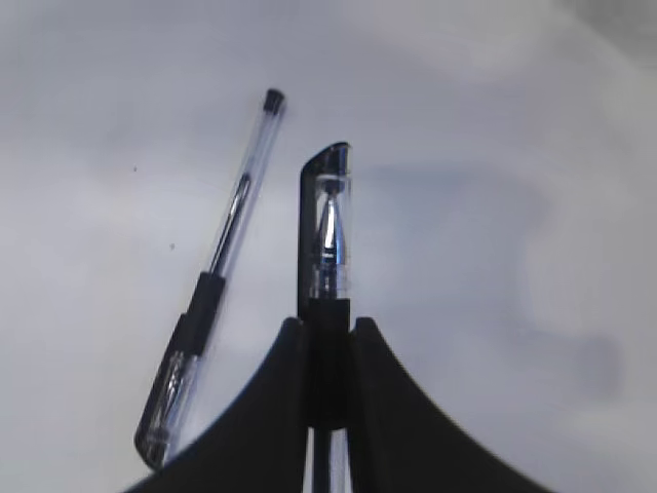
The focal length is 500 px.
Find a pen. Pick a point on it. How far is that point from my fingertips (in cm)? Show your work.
Where the fingertips would meet: pixel (325, 332), depth: about 12.1 cm
Pen: pixel (156, 435), depth: about 18.0 cm
Ahead = object depth - fingertip depth = 18.0 - 12.1 = 5.9 cm
Right of the fingertips: about -6.0 cm
Down from the fingertips: about 4.9 cm
Straight-line distance = sqrt(ahead^2 + right^2 + down^2) = sqrt(5.9^2 + (-6.0)^2 + 4.9^2) = 9.7 cm
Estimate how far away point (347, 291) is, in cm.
19.7
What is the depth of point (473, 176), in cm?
22.5
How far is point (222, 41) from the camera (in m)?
0.230
